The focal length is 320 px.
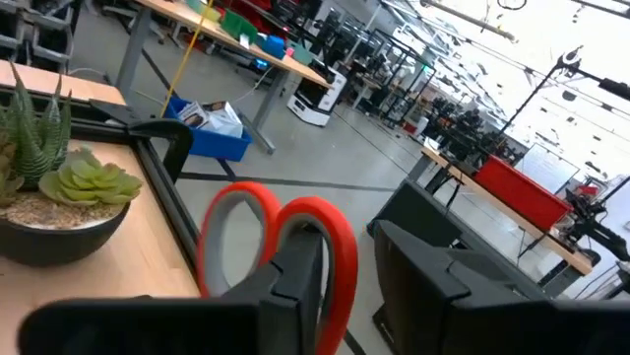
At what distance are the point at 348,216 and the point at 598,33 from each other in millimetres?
3423

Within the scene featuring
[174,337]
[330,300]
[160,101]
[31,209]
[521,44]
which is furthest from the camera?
[521,44]

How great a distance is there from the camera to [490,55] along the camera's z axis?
14.067ft

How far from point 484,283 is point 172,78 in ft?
11.24

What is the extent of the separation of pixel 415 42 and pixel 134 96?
4.13 m

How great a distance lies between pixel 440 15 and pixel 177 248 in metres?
5.38

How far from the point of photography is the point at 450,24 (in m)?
4.59

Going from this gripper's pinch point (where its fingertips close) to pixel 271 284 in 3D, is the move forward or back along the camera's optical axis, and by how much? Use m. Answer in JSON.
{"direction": "back", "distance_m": 0.046}

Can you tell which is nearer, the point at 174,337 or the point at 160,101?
the point at 174,337

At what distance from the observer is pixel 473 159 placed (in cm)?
237.2

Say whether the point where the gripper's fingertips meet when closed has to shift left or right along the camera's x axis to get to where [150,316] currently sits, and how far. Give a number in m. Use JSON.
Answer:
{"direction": "left", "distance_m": 0.028}

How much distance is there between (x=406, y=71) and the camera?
16.559 ft

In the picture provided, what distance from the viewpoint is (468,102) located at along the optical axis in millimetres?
4542

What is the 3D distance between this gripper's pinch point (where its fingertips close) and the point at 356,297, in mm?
1872

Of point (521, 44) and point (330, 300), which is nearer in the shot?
point (330, 300)

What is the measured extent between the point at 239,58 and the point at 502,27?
3.59m

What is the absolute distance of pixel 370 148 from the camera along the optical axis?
5.02 metres

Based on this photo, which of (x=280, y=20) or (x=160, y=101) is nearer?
(x=160, y=101)

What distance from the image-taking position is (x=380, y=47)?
16.361 feet

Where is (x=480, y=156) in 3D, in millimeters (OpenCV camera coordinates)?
(1250, -171, 2389)

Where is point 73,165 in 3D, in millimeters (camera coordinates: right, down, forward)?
(-189, -11, 246)

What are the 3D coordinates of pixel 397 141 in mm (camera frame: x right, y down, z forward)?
(1357, -620, 5269)

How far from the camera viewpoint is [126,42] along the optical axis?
3.13 m

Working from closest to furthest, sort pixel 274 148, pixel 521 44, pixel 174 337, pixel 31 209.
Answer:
pixel 174 337, pixel 31 209, pixel 274 148, pixel 521 44

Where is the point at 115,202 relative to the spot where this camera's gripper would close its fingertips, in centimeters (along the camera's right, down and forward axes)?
(-17.3, 0.1, 14.7)

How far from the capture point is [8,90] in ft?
1.22

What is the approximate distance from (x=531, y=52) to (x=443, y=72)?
3.617 ft
